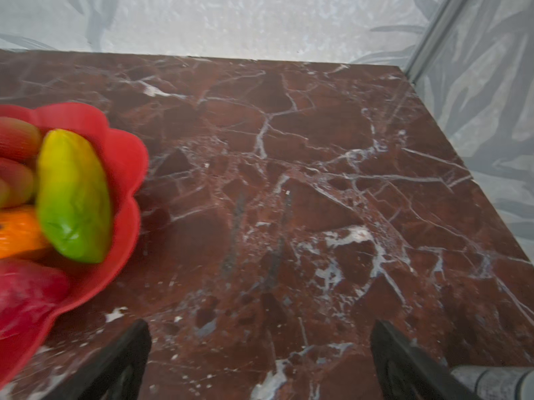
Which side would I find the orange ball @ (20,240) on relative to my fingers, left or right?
Left

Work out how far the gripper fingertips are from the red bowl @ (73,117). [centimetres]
28 cm

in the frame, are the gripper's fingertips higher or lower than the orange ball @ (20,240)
Lower

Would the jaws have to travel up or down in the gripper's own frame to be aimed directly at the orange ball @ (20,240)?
Down

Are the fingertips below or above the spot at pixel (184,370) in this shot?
Above

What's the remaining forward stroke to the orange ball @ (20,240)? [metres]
0.09 m

